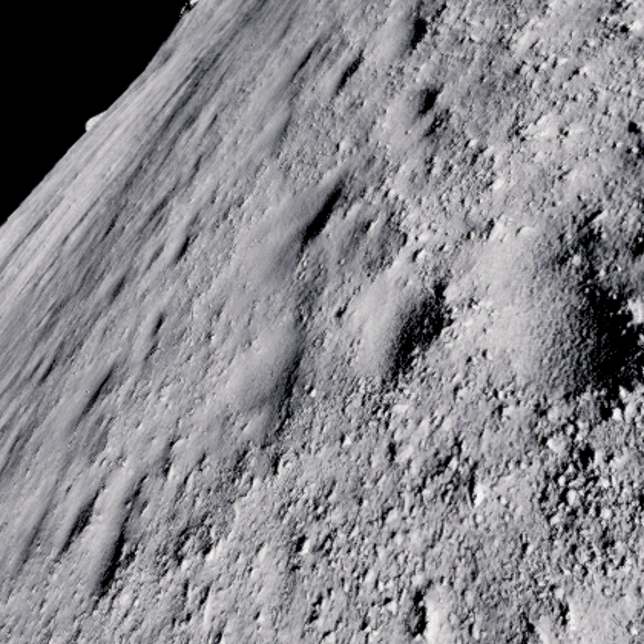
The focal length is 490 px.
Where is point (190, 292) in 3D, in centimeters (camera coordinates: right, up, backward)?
(-165, 40, -599)

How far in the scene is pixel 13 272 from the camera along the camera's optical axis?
23.1 metres

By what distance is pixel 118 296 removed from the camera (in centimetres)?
810

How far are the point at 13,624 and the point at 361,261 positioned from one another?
197 inches

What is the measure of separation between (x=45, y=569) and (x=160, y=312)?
9.99 feet

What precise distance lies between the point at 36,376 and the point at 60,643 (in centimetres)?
641

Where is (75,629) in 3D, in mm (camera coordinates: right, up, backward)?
(-2054, -2516, -4164)

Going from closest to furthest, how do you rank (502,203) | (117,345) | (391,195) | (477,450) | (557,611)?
1. (557,611)
2. (477,450)
3. (502,203)
4. (391,195)
5. (117,345)

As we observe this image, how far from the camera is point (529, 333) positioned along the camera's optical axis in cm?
260

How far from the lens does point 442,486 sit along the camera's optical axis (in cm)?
255

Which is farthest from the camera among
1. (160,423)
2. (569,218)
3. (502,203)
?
(160,423)

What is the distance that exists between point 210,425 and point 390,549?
2.11 meters

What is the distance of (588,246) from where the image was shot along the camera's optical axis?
2.60 meters

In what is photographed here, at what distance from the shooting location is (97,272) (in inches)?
401

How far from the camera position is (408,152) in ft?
13.4

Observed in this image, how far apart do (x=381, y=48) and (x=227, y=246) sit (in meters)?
2.94

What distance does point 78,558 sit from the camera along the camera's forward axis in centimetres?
470

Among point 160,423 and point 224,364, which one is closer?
point 224,364

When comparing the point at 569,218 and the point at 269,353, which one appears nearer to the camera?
the point at 569,218

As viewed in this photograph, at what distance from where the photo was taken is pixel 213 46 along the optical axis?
1679 cm

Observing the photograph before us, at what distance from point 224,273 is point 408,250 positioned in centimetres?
269

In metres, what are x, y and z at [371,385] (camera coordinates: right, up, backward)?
(0.30, -0.38, -3.16)
